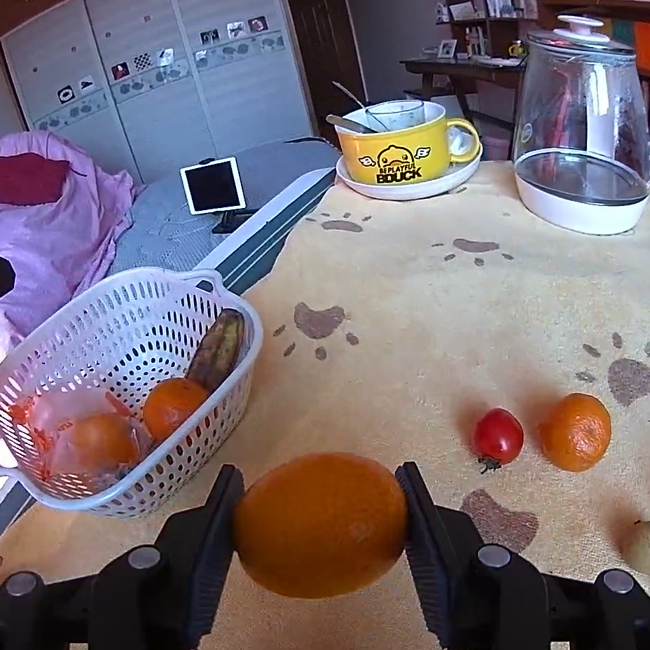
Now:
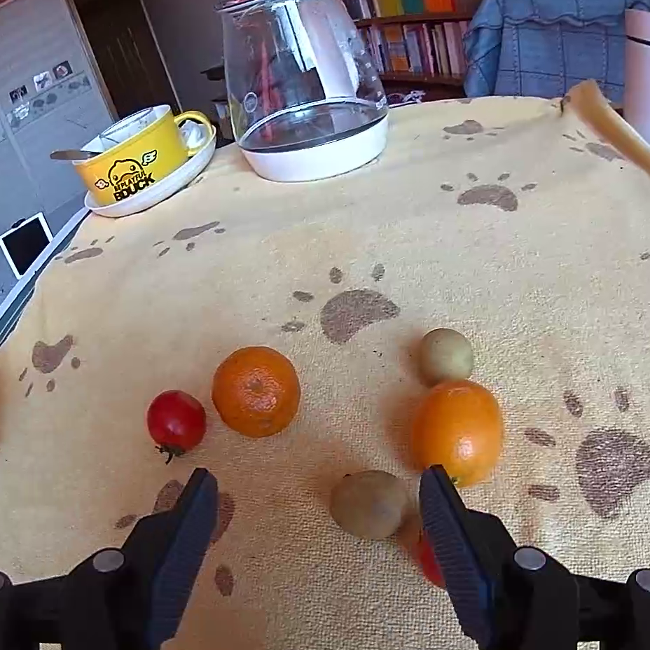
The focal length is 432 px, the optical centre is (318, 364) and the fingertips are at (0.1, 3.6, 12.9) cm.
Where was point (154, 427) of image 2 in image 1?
[482, 439]
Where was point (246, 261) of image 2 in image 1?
[537, 298]
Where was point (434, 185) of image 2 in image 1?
out of view
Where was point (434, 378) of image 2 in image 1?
out of view
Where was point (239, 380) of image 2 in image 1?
[580, 422]
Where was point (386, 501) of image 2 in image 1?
out of view
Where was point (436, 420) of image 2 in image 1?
out of view
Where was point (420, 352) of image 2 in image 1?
out of view
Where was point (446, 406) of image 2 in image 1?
out of view
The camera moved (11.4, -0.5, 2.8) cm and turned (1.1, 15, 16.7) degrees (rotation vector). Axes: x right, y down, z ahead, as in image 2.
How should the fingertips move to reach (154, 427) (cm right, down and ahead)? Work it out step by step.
Match in image 1: (482, 439)
Lens distortion: too large to triangulate
Depth ~ 19.2 cm
Right of the camera ~ -7.7 cm
Down from the camera ~ 3.0 cm
Offset = (right, down, depth) - fingertips = (-7.7, 3.0, 19.2) - (0.1, 3.6, 12.9) = (-7.8, -0.6, 6.3) cm
Between the fingers? no
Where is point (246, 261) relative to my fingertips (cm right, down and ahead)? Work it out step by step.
Match in image 1: (537, 298)
Lens distortion: too large to triangulate
Depth ~ 29.5 cm
Right of the camera ~ -5.1 cm
Down from the camera ~ -7.2 cm
Offset = (right, down, depth) - fingertips = (-5.1, -7.2, 29.5) - (0.1, 3.6, 12.9) = (-5.2, -10.8, 16.6) cm
Between the fingers? no
